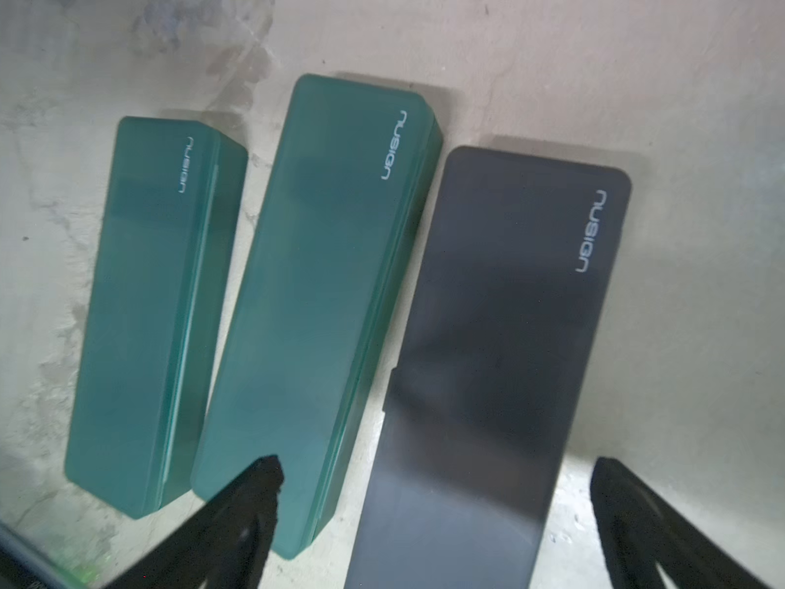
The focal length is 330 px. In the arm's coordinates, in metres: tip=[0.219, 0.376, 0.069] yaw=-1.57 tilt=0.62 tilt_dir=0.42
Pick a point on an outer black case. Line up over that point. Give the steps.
Outer black case: pixel (482, 397)
Where the gripper would land: (462, 442)
Offset right in the picture ~ 0.008 m
Offset up in the picture ~ 0.016 m
Picture right, in the arm's axes = (cos(yaw), sin(yaw)) = (cos(-1.57), sin(-1.57)) = (0.001, -1.000)
Picture up, in the arm's axes = (-sin(yaw), cos(yaw)) = (1.000, 0.001)
Move = offset right * picture right + offset up * picture up = 0.008 * (0.001, -1.000) + 0.016 * (1.000, 0.001) = (0.016, -0.008) m
New position = tip + move = (0.219, 0.376) + (0.016, -0.008) = (0.235, 0.368) m
Length of the move = sqrt(0.016**2 + (-0.008)**2) = 0.018 m
Already lined up (within 0.02 m)? 0.018 < 0.02, so yes
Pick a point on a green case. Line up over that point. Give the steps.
Green case: pixel (177, 168)
Where the gripper would land: (462, 442)
Offset right in the picture ~ -0.151 m
Offset up in the picture ~ 0.117 m
Picture right, in the arm's axes = (cos(yaw), sin(yaw)) = (cos(-1.57), sin(-1.57)) = (0.001, -1.000)
Picture up, in the arm's axes = (-sin(yaw), cos(yaw)) = (1.000, 0.001)
Move = offset right * picture right + offset up * picture up = -0.151 * (0.001, -1.000) + 0.117 * (1.000, 0.001) = (0.117, 0.151) m
New position = tip + move = (0.219, 0.376) + (0.117, 0.151) = (0.336, 0.527) m
Length of the move = sqrt(0.117**2 + 0.151**2) = 0.191 m
Already lined up (within 0.02 m)? 0.191 >= 0.02, so no
